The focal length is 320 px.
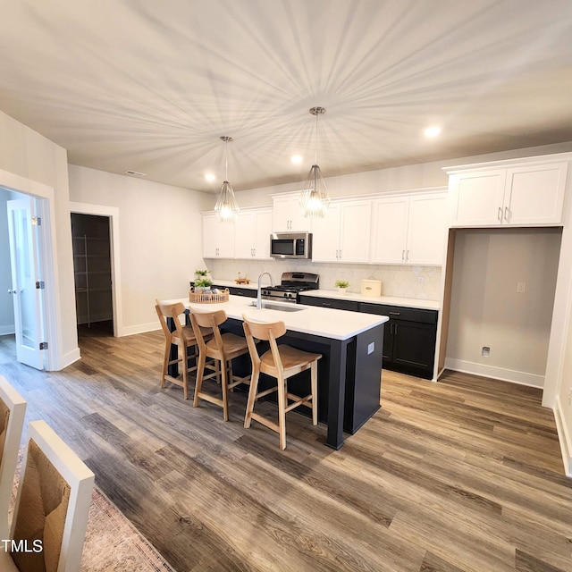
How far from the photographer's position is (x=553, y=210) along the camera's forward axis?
317cm

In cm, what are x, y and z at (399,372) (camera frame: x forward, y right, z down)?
(419, 149, 113)

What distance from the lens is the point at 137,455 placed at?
2.41 meters

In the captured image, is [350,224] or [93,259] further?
[93,259]

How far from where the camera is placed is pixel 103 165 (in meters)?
4.86

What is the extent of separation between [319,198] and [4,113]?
10.1 ft

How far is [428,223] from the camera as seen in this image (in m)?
4.09

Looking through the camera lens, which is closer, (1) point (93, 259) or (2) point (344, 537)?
(2) point (344, 537)

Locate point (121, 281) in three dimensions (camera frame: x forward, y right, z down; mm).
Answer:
(5602, -2885, -71)

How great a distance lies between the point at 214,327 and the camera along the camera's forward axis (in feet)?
9.34

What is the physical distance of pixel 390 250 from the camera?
4.43 m

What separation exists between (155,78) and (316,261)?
3.41 meters

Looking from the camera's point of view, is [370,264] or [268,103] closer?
[268,103]

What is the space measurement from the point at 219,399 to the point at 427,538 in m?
2.09

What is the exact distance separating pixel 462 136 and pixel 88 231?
688 cm

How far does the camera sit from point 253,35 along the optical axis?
1877 millimetres

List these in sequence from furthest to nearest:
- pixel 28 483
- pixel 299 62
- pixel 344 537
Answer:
pixel 299 62
pixel 344 537
pixel 28 483

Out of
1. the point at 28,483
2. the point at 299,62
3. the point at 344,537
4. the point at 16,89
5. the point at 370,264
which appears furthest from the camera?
the point at 370,264

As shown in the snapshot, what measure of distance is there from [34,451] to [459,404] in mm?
3569

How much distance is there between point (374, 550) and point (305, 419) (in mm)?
1342

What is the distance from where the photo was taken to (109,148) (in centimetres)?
403

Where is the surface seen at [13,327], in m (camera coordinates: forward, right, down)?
(5.88, -5.02, 0.77)

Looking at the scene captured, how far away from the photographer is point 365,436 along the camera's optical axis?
8.88ft
